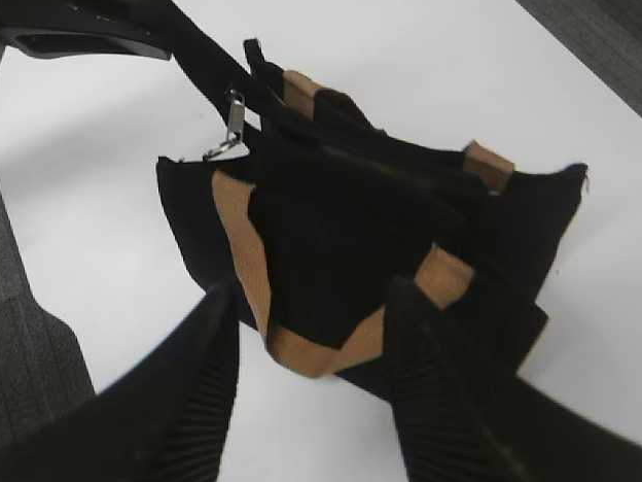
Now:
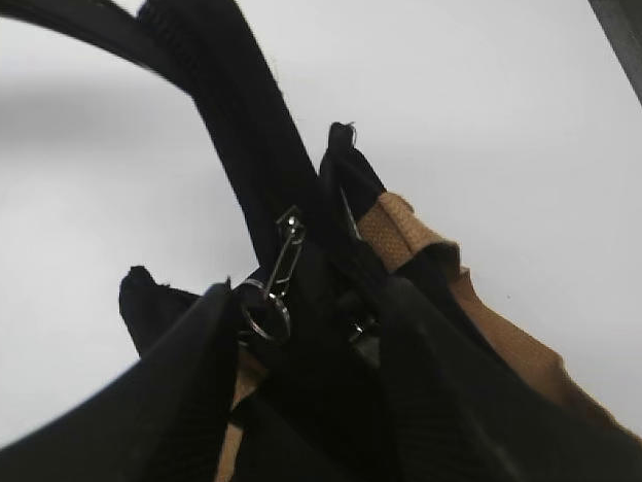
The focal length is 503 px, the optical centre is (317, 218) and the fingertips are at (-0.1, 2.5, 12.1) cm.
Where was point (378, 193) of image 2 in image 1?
[281, 73]
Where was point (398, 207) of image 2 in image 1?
[295, 76]
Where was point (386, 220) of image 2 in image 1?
[293, 88]
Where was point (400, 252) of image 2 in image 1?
[308, 103]
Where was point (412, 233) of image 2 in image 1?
[306, 87]
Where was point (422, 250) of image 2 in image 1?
[316, 95]
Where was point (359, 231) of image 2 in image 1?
[284, 102]
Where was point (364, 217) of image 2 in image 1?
[285, 94]
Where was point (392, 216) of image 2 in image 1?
[293, 83]
